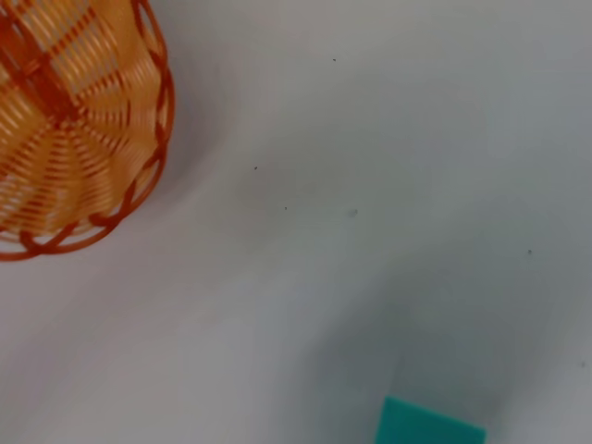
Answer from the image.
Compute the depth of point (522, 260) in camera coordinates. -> 0.291 m.
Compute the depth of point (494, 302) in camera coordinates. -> 0.288 m.
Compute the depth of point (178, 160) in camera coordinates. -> 0.315 m.
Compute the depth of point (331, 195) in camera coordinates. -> 0.304 m.
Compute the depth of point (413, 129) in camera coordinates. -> 0.306 m.
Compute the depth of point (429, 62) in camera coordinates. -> 0.310 m.
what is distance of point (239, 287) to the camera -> 0.301 m.
